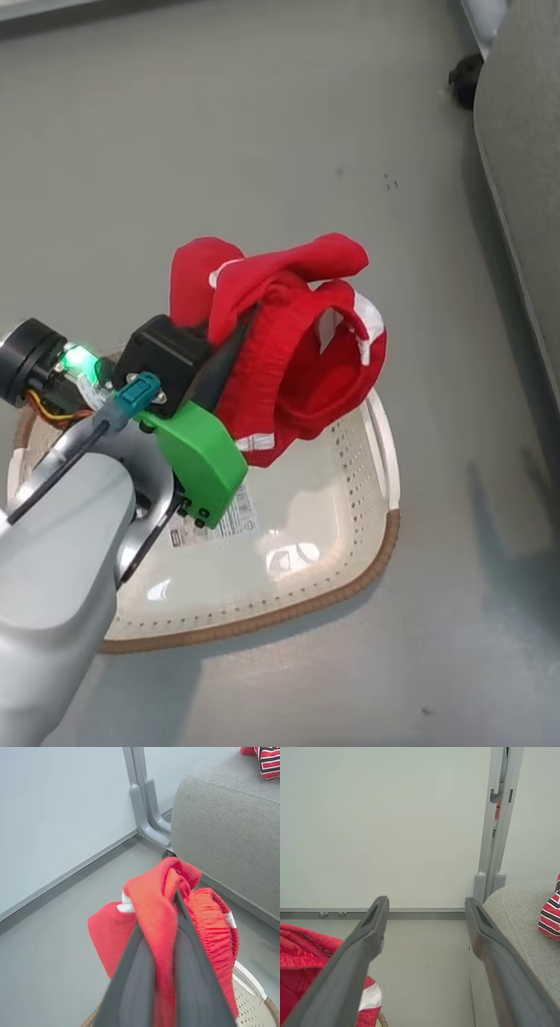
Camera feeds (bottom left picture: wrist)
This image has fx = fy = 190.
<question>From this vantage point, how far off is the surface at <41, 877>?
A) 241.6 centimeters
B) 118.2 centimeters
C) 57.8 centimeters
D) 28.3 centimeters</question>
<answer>C</answer>
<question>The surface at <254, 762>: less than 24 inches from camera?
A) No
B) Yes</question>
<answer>B</answer>
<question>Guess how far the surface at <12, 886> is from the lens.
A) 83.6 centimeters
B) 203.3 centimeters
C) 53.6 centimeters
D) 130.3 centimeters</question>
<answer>C</answer>
